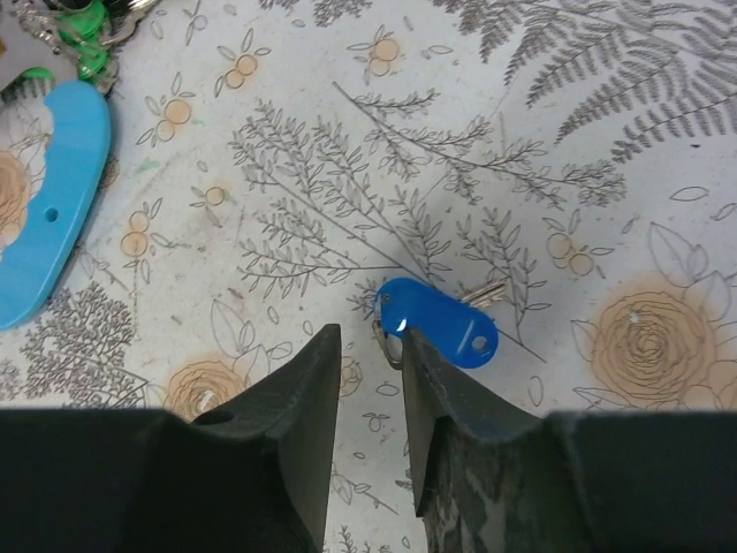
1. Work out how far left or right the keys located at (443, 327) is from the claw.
2.7 cm right
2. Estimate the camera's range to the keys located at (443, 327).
16.4 cm
